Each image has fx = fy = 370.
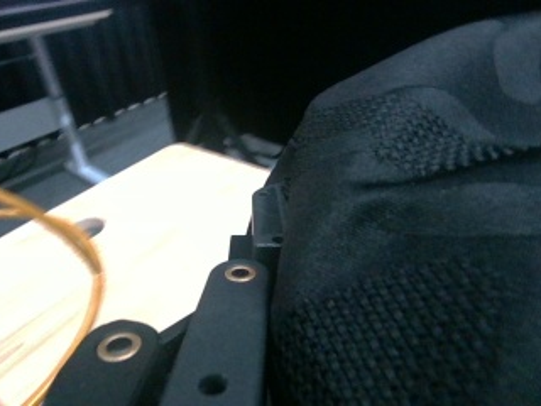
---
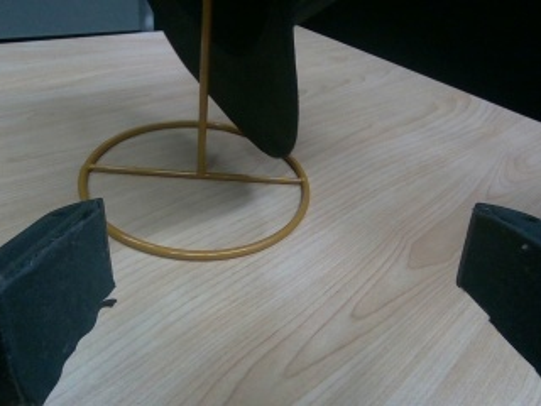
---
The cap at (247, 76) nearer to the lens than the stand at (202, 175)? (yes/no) Yes
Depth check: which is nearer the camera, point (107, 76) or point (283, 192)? Point (283, 192)
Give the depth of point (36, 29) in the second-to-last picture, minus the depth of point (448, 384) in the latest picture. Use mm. 1004 mm
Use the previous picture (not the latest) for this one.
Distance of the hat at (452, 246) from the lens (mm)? About 60 mm
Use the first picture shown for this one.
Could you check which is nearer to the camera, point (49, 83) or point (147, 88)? Point (49, 83)
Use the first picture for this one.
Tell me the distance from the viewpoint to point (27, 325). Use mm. About 357 mm
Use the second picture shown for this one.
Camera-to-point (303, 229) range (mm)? About 240 mm
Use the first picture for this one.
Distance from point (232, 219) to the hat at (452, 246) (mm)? About 438 mm
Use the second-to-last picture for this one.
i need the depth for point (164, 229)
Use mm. About 478 mm
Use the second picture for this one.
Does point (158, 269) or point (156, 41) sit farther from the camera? Point (156, 41)
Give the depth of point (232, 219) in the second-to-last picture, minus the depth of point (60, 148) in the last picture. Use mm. 224 mm
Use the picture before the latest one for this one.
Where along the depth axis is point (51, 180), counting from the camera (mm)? About 1770 mm
